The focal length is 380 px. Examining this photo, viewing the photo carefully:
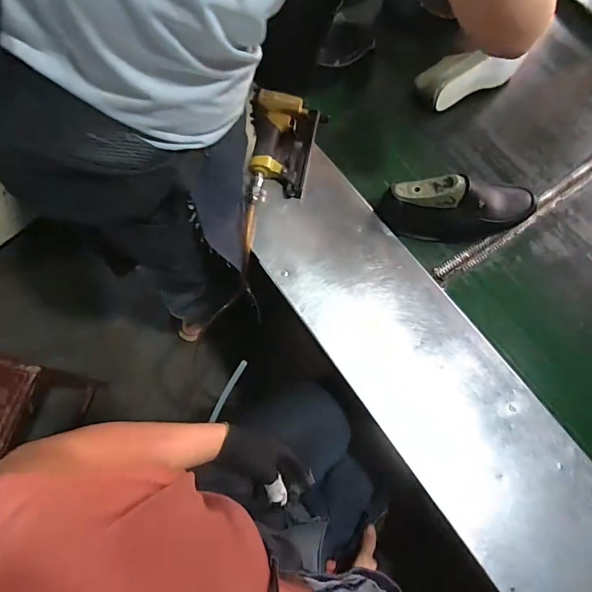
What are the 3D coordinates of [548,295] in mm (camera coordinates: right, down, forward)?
(458, -1, 687)

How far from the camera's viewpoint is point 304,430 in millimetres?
657

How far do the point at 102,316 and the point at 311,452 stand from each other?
3.086ft

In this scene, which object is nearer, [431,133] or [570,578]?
[570,578]

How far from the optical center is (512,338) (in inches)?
24.96

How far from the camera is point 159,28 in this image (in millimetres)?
314

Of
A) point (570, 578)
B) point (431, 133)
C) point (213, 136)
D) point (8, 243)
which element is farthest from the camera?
point (8, 243)

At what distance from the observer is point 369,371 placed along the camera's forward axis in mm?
585

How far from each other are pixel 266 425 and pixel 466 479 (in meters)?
0.329

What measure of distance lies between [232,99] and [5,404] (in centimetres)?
83.8

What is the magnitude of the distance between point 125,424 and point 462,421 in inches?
18.27

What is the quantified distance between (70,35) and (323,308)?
44.3cm

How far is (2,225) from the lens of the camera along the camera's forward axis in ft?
4.158

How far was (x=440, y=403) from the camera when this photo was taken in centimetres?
57.5

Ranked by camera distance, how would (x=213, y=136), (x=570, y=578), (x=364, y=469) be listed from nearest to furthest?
(x=213, y=136) → (x=570, y=578) → (x=364, y=469)

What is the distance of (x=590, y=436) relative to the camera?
0.663 m

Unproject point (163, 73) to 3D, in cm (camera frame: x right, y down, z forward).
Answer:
(-12.5, -21.1, 35.7)

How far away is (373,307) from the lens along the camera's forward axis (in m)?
0.605

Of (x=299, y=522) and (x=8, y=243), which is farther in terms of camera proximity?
(x=8, y=243)

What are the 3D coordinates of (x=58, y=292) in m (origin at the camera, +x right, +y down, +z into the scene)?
(-0.798, -0.012, 1.271)

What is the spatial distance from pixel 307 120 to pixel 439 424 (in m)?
0.565

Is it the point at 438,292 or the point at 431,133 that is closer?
the point at 438,292

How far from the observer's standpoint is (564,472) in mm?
540
